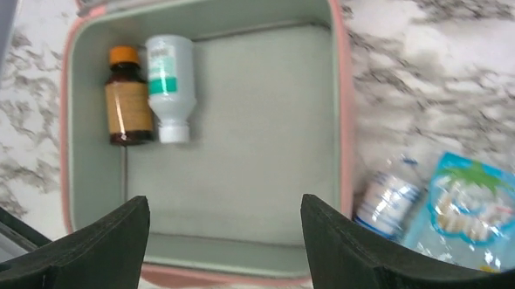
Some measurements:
If I push the brown bottle near [129, 113] from its left side, will it move away from the centre or toward the centre of the photo?
A: toward the centre
B: away from the centre
A
If you flipped this picture across its vertical axis, on which side of the brown bottle near [129, 113] would the blue packet near [463, 224] be: right or left?
A: right
B: left
B
If x increases rightward in the image, is the image x of the blue packet near [463, 224] minus the image x of the white bottle near [172, 100] negative or positive?
A: positive
B: negative
A
Suppose the photo is turned upside down. Does the orange cap near [120, 54] end up nearer the bottom than the white bottle near [172, 100]?
A: yes
B: no
A
